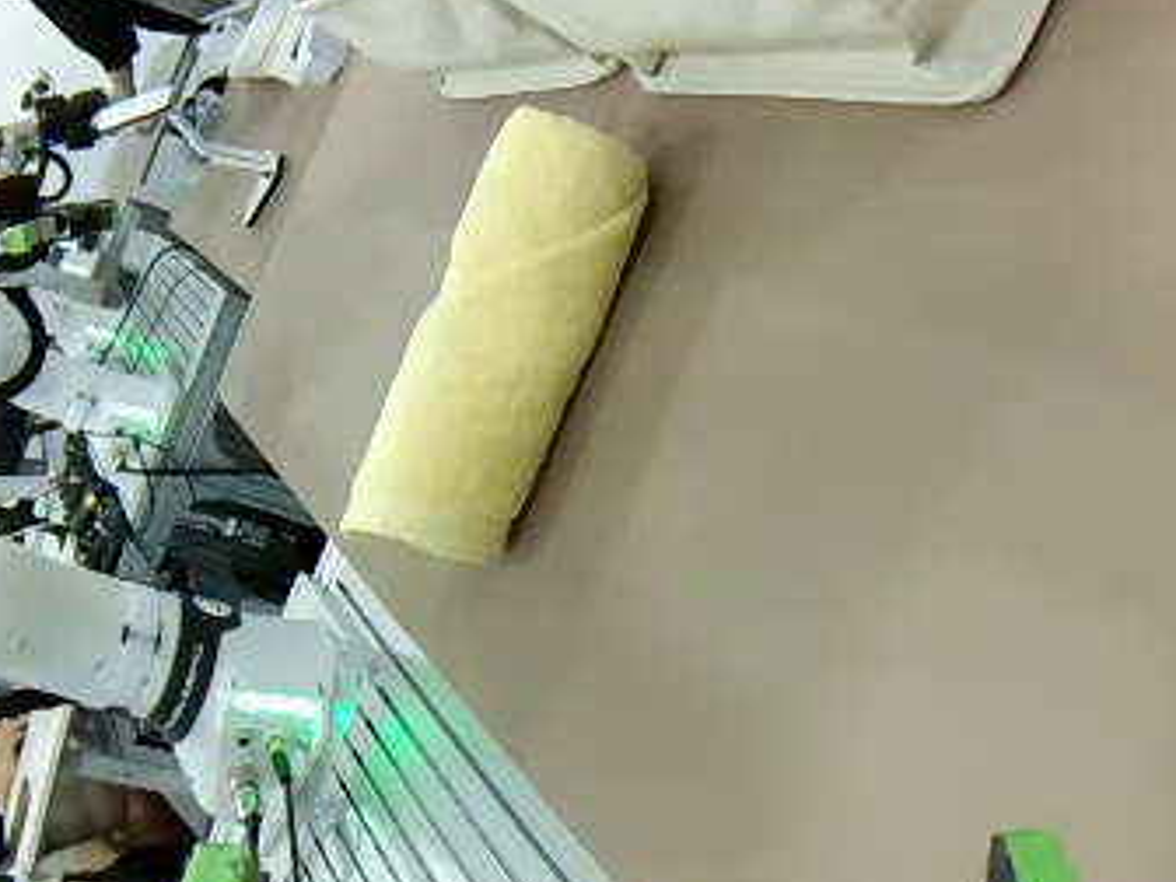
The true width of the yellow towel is 80 mm.
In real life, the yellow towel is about 211 mm long.
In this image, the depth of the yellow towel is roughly 566 mm.
